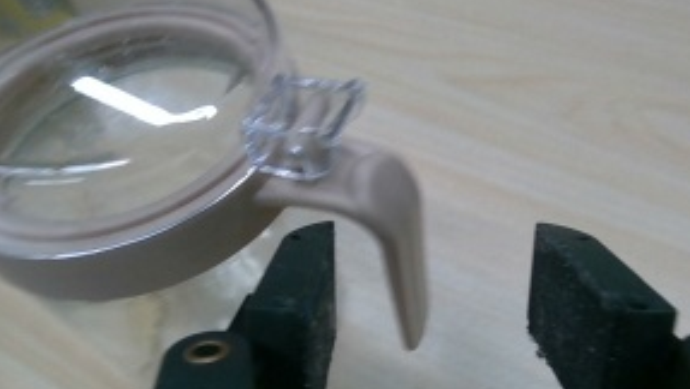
**Question:** quick check: the spot at pixel (655, 114) or the spot at pixel (284, 279) closer to cam?
**Answer:** spot at pixel (284, 279)

**Question:** Which is the more distant of the spot at pixel (635, 354) and the spot at pixel (217, 238)?
**Answer:** spot at pixel (217, 238)

**Question:** Quick one: depth of the spot at pixel (626, 303) in mm?
**Answer:** 69

**Question:** Say how far the spot at pixel (655, 114) is from the spot at pixel (284, 279). [mm]
**Answer:** 217

**Question:** Looking at this photo, what's the depth of the spot at pixel (647, 351) in mm?
**Answer:** 68

